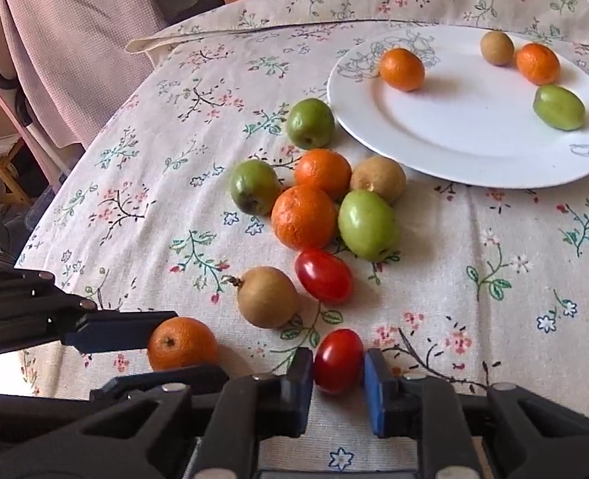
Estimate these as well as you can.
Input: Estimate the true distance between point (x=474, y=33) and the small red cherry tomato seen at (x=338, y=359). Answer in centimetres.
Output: 30.3 cm.
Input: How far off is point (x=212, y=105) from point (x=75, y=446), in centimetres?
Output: 30.1 cm.
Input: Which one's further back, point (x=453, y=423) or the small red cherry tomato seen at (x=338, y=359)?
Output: The small red cherry tomato seen at (x=338, y=359).
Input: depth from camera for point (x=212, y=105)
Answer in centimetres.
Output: 32.1 cm.
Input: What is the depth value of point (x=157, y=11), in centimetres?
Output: 51.2 cm.
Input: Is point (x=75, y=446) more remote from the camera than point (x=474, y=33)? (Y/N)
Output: N.
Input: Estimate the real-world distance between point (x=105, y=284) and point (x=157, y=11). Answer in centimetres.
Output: 46.5 cm.
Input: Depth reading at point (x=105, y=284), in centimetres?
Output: 22.9 cm.
